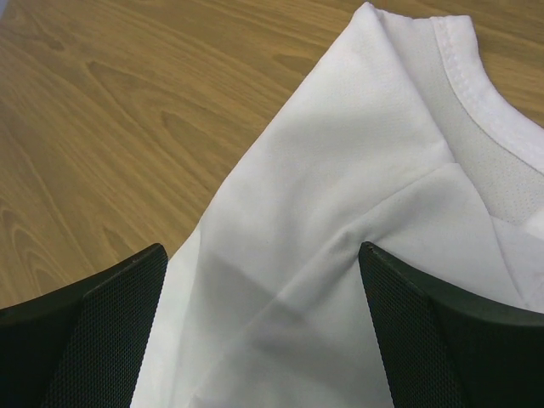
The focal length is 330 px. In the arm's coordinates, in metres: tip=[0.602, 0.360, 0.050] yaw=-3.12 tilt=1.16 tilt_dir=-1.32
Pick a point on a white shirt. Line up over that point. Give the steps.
White shirt: at (397, 150)
Where the gripper would land: (274, 252)
Error right in the image ~ 0.061 m
Error up in the image ~ 0.039 m
Image right, in the arm's axes = (cos(yaw), sin(yaw)) = (cos(-3.12), sin(-3.12)) = (-1.000, -0.022)
Image up, in the arm's axes = (-sin(yaw), cos(yaw)) = (0.022, -1.000)
Move = error right * image right + error up * image up = 0.061 * (-1.000, -0.022) + 0.039 * (0.022, -1.000) = (-0.060, -0.040) m
New position = tip + move = (0.602, 0.360) + (-0.060, -0.040) = (0.542, 0.320) m
Length of the move = sqrt((-0.060)**2 + (-0.040)**2) = 0.072 m
Already lined up (within 0.02 m)? 0.072 >= 0.02, so no
